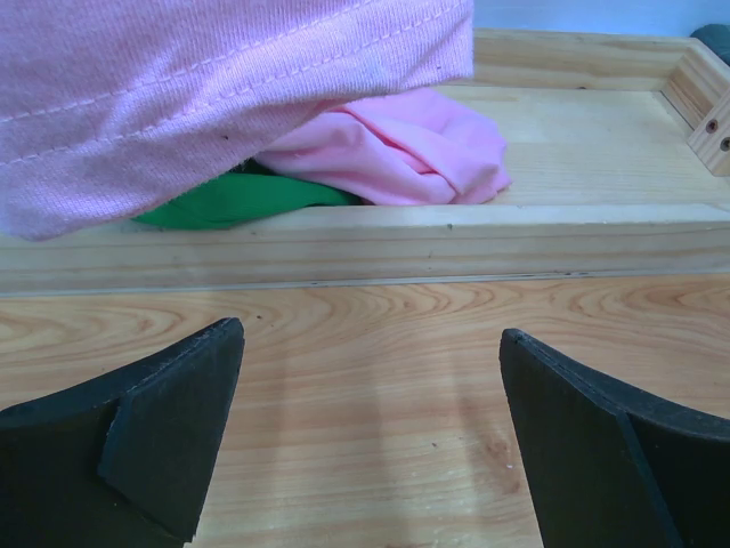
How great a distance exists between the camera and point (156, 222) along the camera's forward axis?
0.214 metres

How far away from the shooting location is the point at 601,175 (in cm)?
35.3

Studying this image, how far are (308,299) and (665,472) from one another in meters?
0.214

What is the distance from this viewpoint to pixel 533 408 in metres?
0.121

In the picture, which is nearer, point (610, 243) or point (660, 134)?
point (610, 243)

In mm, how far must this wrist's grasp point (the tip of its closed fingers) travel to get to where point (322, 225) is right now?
101

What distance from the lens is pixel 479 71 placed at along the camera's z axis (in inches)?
16.05

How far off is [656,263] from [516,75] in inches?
8.83

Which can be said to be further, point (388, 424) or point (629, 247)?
point (629, 247)

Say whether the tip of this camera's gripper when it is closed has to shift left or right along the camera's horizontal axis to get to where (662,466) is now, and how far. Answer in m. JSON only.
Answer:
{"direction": "right", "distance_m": 0.045}

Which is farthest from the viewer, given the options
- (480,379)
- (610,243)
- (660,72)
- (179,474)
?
(660,72)

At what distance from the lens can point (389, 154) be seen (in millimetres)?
237

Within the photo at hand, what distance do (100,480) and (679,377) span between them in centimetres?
28.7

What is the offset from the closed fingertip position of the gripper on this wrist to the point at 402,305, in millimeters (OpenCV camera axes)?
(19, -2, 117)

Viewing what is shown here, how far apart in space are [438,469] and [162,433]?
0.499 ft

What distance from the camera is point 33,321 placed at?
24.0 centimetres

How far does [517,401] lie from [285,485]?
4.79 inches

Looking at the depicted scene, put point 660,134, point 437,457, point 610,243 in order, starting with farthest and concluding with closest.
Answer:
point 660,134 → point 610,243 → point 437,457

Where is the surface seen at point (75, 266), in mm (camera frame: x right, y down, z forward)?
(-158, -6, 235)

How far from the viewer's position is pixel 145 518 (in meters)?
0.088

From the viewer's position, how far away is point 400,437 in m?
0.220

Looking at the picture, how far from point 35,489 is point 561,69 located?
18.58 inches

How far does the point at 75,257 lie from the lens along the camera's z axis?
22.8 centimetres

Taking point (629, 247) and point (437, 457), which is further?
point (629, 247)

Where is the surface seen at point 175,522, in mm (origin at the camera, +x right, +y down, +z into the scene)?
(-45, 56, 101)

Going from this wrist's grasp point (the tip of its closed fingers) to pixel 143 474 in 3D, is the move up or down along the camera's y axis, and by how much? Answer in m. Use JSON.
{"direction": "down", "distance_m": 0.020}

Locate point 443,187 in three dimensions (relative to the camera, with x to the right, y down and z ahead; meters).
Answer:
(0.041, -0.052, 0.256)
